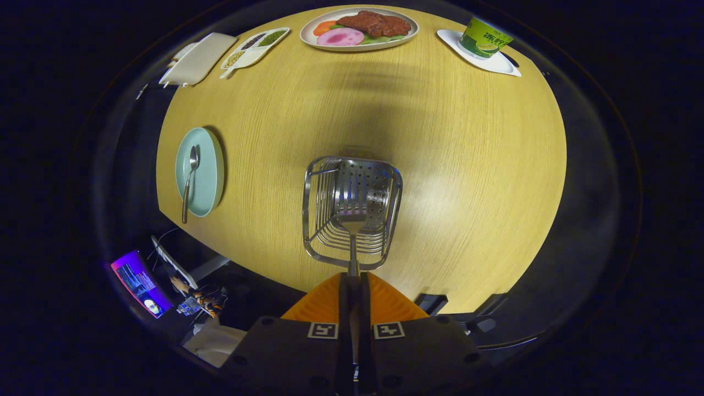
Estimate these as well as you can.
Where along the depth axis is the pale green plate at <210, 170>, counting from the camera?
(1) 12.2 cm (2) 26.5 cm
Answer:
2
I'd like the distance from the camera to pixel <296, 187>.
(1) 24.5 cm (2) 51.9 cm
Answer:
1
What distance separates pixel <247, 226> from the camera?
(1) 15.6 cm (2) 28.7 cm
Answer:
2
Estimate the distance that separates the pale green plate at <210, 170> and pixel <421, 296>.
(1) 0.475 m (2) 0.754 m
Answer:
1
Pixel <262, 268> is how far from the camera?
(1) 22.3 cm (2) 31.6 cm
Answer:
2
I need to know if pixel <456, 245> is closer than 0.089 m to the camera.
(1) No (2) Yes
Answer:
1
